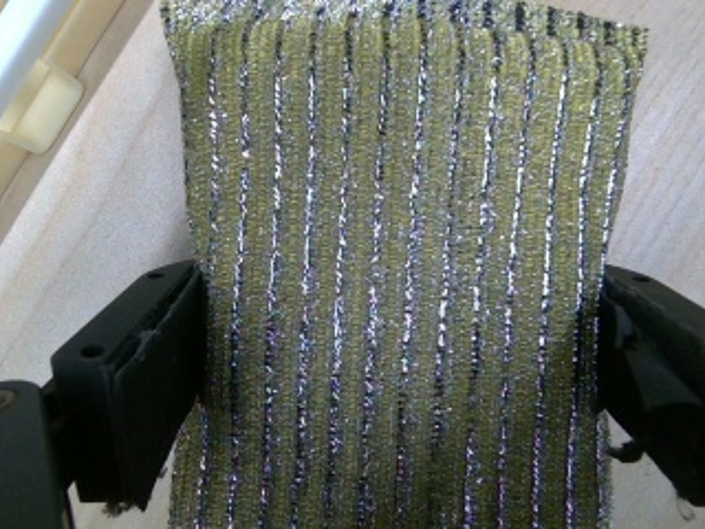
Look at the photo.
How far does the surface at (x=320, y=371) lie from the point of view of this shot (cm)? Round it. Digits only.
8

Need to know if the surface at (x=197, y=386) is further from the camera than the surface at (x=60, y=144).
no

Camera-to-surface at (x=324, y=305) range (cm)? Round it. Digits only.
8

Work out how far the surface at (x=153, y=400) is from the camera's viewpoint. Give it in cm. Round it. Digits only.
7

From this vantage point, how far off is the surface at (x=465, y=424) (cm)? Round it. Digits only.
8

distance from camera to the surface at (x=40, y=219) (cm)? Round it. Digits only.
11

Straight-line distance, the surface at (x=465, y=424) to the surface at (x=197, y=386) (cm)? Round it. Digits only.
5

